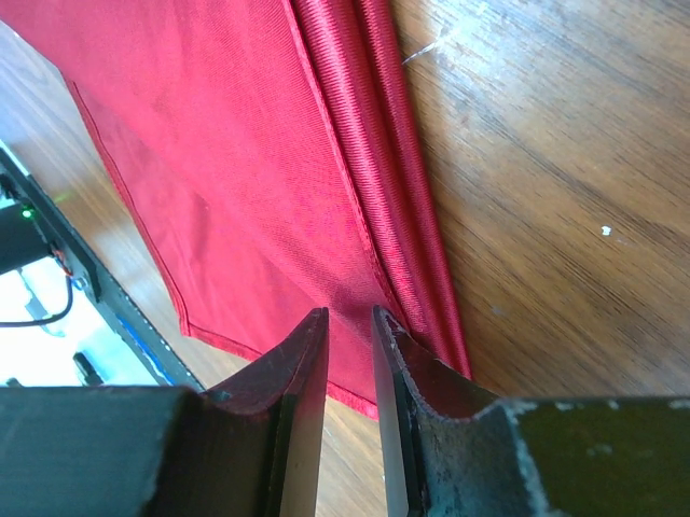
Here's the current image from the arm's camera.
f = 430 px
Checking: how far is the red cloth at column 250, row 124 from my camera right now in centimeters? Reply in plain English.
14.8 cm or so.
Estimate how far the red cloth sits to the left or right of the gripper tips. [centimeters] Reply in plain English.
Approximately 3.5 cm to the left.
